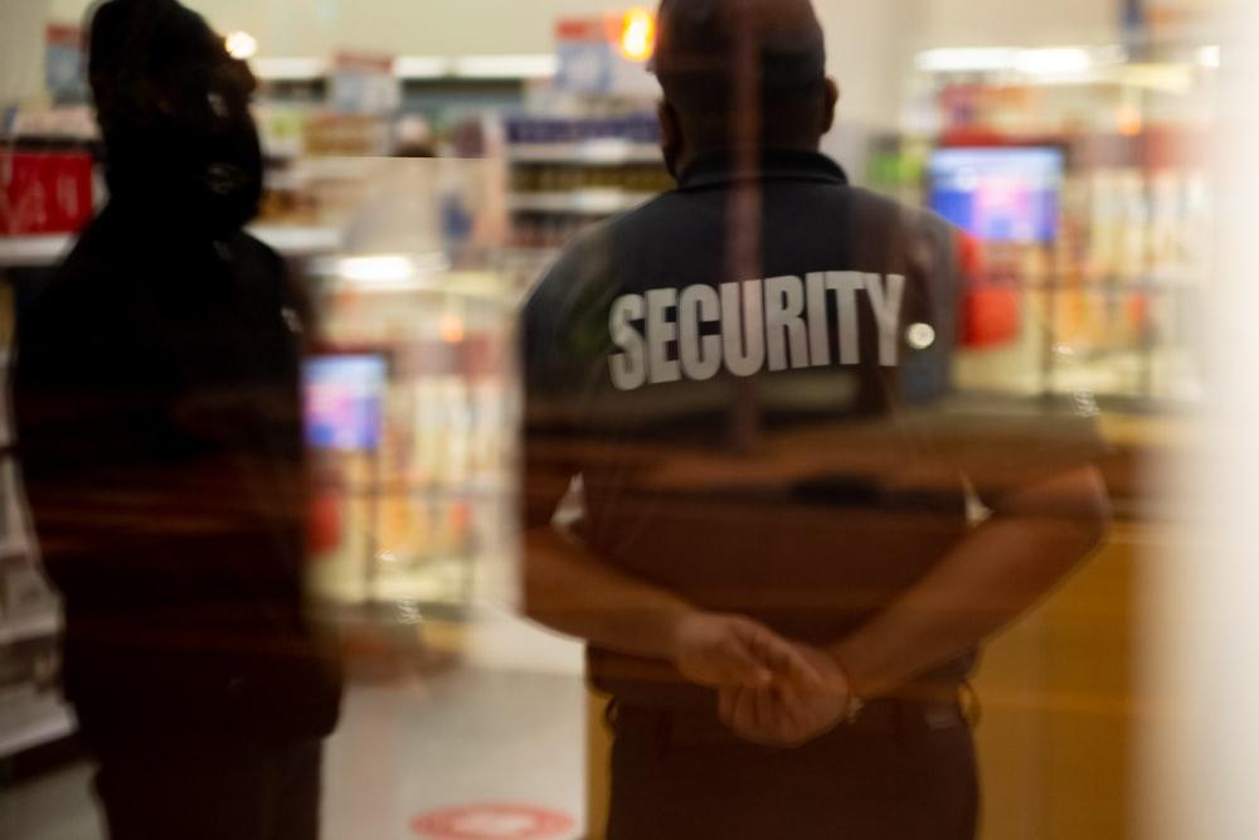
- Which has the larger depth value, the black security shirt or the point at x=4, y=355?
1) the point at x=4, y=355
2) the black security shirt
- 1
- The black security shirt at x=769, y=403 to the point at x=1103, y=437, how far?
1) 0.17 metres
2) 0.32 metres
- 2
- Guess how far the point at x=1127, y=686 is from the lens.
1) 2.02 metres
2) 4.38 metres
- 1
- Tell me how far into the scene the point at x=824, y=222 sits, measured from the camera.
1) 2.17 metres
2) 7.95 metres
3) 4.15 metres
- 1
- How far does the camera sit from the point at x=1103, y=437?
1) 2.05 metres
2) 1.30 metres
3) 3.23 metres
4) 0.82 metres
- 1
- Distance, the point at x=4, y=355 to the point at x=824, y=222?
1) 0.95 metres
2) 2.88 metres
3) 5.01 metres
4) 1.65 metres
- 1
